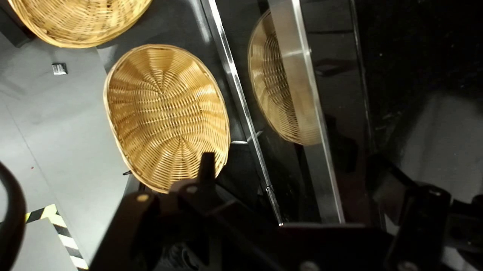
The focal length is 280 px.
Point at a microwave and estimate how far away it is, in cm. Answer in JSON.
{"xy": [316, 180], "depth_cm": 18.6}
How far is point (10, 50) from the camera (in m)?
1.15
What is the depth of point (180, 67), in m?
0.40
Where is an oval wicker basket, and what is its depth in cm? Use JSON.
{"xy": [169, 113], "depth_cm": 44.7}
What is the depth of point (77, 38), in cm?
33.3
